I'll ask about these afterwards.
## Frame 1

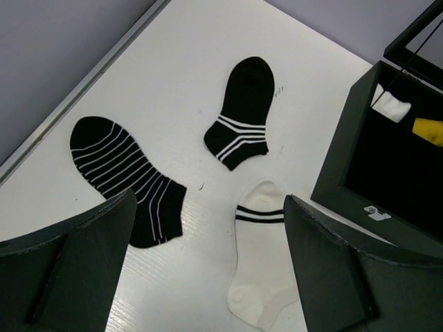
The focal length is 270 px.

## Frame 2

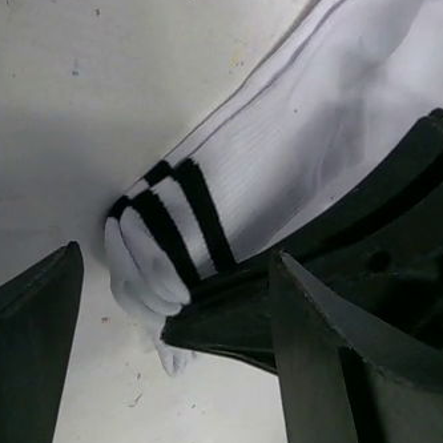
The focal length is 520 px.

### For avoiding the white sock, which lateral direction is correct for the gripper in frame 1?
Left

